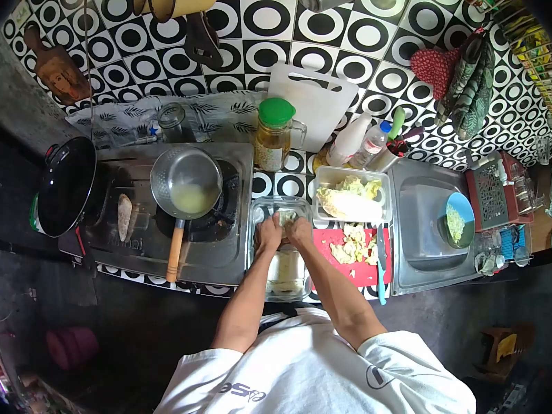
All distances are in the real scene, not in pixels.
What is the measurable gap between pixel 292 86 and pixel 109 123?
64.9 centimetres

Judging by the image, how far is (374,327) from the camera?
276 mm

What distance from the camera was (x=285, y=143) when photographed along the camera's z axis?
55.2 centimetres

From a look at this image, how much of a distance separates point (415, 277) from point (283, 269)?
481mm

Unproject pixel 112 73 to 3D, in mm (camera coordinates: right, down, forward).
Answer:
(-428, -357, 352)

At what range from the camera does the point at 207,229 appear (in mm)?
493

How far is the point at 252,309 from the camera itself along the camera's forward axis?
0.371 meters

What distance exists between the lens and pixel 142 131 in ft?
2.026

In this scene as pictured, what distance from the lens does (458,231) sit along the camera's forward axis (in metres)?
0.573

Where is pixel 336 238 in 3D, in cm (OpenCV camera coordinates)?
(18.5, 9.7, 63.0)

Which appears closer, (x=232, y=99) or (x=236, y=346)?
(x=236, y=346)

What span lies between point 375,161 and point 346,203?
0.714 ft

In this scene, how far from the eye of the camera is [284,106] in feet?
1.465

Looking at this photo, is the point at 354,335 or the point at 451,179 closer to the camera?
the point at 354,335

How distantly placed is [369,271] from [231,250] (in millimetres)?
421

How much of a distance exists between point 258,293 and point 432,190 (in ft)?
2.336

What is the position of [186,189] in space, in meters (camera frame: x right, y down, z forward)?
(-0.221, -0.042, 0.493)

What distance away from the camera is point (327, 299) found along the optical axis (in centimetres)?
37.9

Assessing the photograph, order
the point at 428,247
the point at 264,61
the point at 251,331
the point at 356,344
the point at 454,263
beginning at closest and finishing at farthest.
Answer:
the point at 356,344
the point at 251,331
the point at 264,61
the point at 428,247
the point at 454,263

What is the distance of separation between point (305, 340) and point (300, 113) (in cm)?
52.0

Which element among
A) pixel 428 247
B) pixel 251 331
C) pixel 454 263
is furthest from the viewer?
pixel 454 263

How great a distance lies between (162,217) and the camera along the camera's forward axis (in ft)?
1.592

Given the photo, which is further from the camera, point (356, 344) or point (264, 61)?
point (264, 61)
